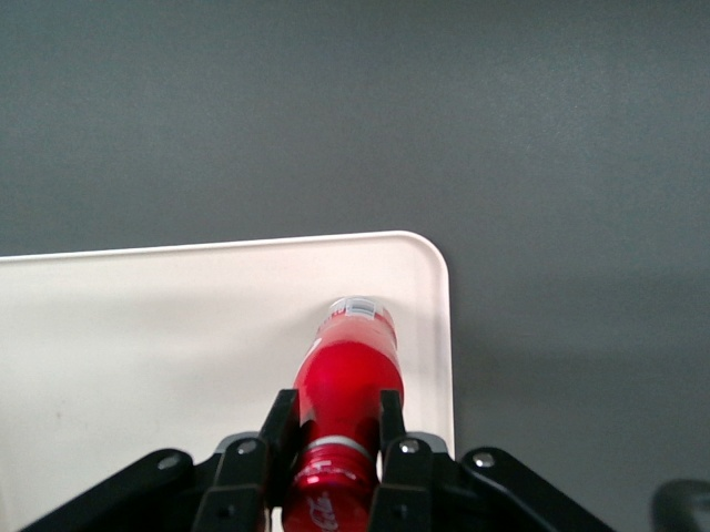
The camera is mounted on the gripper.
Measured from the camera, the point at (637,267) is 312 mm away.
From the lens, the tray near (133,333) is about 324 mm away.
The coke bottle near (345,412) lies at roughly 156 mm from the camera.
